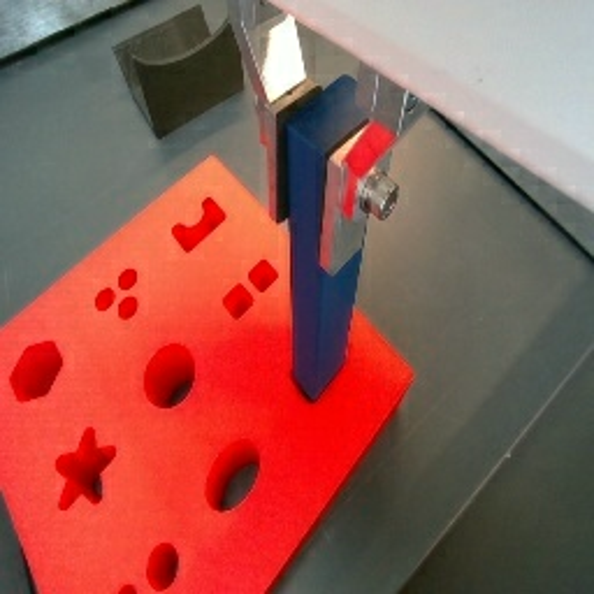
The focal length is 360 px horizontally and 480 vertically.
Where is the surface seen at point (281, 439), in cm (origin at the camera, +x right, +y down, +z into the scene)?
(-0.5, 6.7, 23.1)

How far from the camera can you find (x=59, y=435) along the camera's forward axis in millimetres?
234

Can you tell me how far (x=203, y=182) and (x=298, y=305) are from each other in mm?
180

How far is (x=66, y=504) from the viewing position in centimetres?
22.0

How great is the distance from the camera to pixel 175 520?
21.3 centimetres

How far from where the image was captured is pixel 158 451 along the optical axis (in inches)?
9.01

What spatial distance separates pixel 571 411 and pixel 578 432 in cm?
2.7

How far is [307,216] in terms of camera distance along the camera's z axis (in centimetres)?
14.0

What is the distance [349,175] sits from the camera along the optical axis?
109mm

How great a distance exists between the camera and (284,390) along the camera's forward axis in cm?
24.3

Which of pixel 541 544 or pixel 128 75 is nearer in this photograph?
pixel 541 544

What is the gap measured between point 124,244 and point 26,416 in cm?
11.4

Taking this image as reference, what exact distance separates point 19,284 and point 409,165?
1.320 feet

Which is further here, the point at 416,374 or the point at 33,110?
the point at 33,110

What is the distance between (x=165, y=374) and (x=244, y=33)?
0.684 ft

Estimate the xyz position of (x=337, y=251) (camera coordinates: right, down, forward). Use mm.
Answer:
(18, -14, 138)

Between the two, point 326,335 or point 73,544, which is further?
point 73,544

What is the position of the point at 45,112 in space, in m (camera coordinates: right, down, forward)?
(-0.302, -0.173, 0.443)

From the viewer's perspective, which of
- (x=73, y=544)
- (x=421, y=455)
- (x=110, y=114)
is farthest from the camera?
(x=110, y=114)

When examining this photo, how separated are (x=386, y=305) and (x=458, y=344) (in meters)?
0.065

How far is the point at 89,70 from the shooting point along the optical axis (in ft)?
1.559

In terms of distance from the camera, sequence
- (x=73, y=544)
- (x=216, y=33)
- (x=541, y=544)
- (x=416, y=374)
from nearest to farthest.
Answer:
(x=541, y=544) < (x=73, y=544) < (x=416, y=374) < (x=216, y=33)

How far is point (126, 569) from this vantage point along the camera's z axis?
0.203 meters
